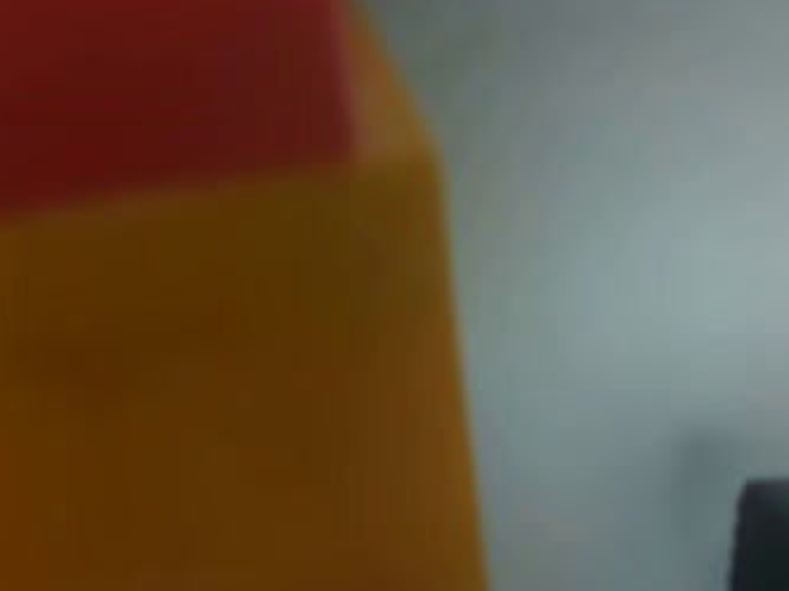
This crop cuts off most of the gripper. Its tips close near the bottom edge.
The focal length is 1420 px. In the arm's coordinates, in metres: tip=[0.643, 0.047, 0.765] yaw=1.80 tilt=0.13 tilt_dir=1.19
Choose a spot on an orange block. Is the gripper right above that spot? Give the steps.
Orange block: pixel (126, 459)
Spot straight below the gripper: (267, 576)
Error right in the image: about -0.013 m
Error up in the image: about 0.026 m
Image right, in the arm's axes = (cos(yaw), sin(yaw)) = (cos(1.80), sin(1.80)) = (-0.227, 0.974)
Image up, in the arm's axes = (-sin(yaw), cos(yaw)) = (-0.974, -0.227)
Move = error right * image right + error up * image up = -0.013 * (-0.227, 0.974) + 0.026 * (-0.974, -0.227) = (-0.022, -0.019) m
New position = tip + move = (0.643, 0.047) + (-0.022, -0.019) = (0.621, 0.028) m
Distance to move = sqrt((-0.022)^2 + (-0.019)^2) = 0.029 m
Lined up (within 0.02 m)? 0.029 >= 0.02, so no
